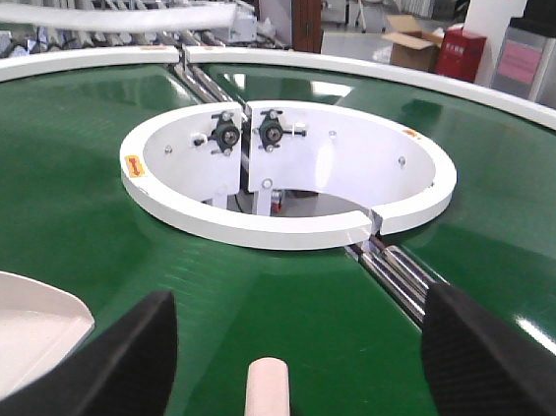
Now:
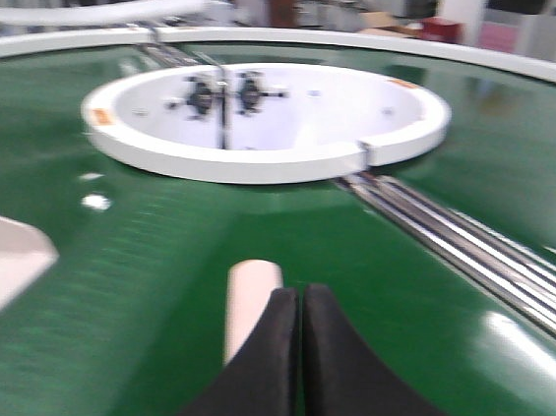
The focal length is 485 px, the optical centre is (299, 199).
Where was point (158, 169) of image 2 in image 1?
[186, 228]
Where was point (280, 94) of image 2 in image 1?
[300, 133]
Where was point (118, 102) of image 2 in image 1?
[149, 147]
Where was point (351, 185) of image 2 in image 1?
[361, 253]
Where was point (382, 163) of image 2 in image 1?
[390, 232]
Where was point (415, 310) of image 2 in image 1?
[408, 405]
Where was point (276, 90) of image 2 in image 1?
[296, 129]
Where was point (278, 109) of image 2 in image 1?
[297, 146]
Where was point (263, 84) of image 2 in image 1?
[284, 122]
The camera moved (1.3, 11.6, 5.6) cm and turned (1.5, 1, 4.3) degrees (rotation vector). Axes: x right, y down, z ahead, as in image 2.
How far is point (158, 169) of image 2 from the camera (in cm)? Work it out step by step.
Match in image 1: (186, 228)
Lens distortion: small
Corrected for the turn = (186, 228) rotated by (-1.5, -1, -4.3) degrees = (180, 250)
Parallax in y = 250 - 169 = 81 px
Pixels from centre = 250 - 199 = 51 px
Depth = (focal length · move down - pixels from centre · move ahead) / parallax = (485 · 11.6 - 51 · 5.6) / 81 = (5626 - 285.6) / 81 = 5340.4 / 81 = 65.9 cm
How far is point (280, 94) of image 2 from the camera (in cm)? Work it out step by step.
Match in image 1: (300, 133)
Lens distortion: small
Corrected for the turn = (300, 133) rotated by (-1.5, -1, -4.3) degrees = (287, 146)
Parallax in y = 146 - 94 = 52 px
Pixels from centre = 146 - 199 = -53 px
Depth = (focal length · move down - pixels from centre · move ahead) / parallax = (485 · 11.6 - (-53) · 5.6) / 52 = (5626 - (-296.8)) / 52 = 5922.8 / 52 = 113.9 cm
